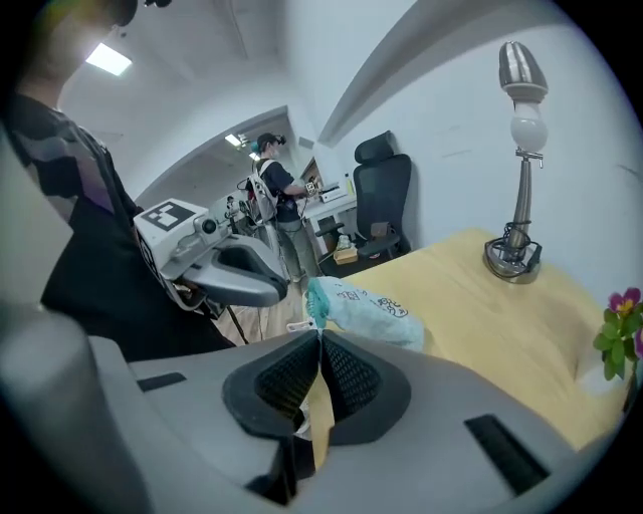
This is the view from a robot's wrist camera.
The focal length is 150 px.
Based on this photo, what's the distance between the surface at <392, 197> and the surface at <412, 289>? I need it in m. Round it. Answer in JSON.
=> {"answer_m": 0.73}
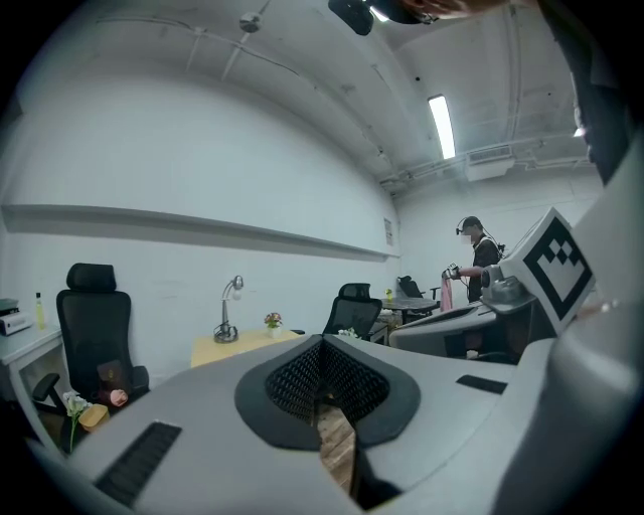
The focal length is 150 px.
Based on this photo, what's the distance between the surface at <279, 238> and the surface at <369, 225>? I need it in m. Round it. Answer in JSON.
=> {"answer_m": 1.60}
